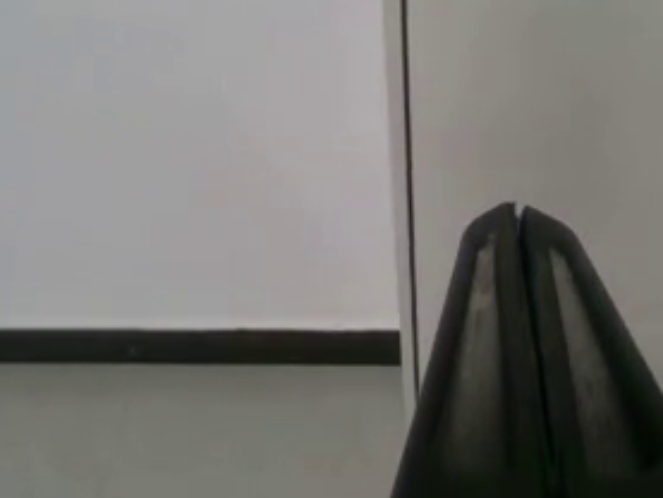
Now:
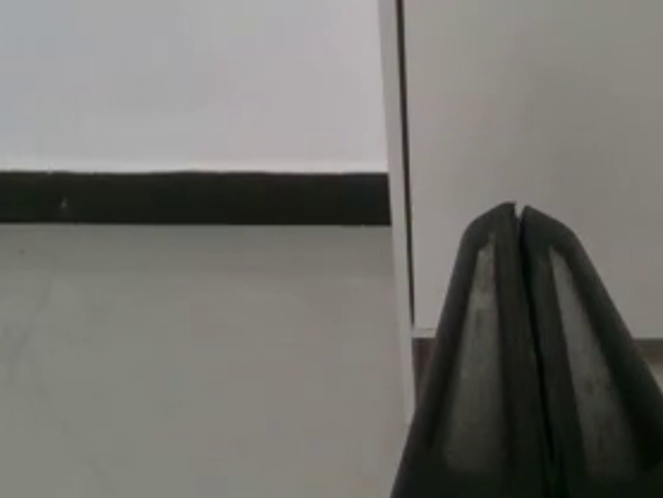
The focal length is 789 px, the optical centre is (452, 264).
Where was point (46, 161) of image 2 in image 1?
[123, 321]
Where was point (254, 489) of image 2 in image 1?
out of view
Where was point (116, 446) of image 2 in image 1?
out of view
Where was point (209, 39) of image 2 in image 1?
[259, 243]
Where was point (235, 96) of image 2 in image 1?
[278, 279]
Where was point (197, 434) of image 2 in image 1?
out of view
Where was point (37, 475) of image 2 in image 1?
out of view
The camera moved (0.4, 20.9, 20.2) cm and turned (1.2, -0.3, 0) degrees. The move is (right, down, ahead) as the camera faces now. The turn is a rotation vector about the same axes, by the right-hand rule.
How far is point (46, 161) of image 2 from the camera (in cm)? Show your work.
In image 1: (123, 321)
Lens distortion: small
Without the rotation = (123, 321) rotated by (-1.2, 0.3, 0) degrees = (127, 337)
Shift in y = 337 − 161 = 176 px
Pixels from centre = 337 − 264 = 73 px
Depth = (focal length × move down − pixels from centre × move ahead) / shift = (789 × 20.9 − 73 × 20.2) / 176 = (16490.1 − 1474.6) / 176 = 15015.5 / 176 = 85.3 cm
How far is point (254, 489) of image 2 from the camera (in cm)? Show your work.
In image 1: out of view, so can't triangulate
Depth ≈ 70.1 cm
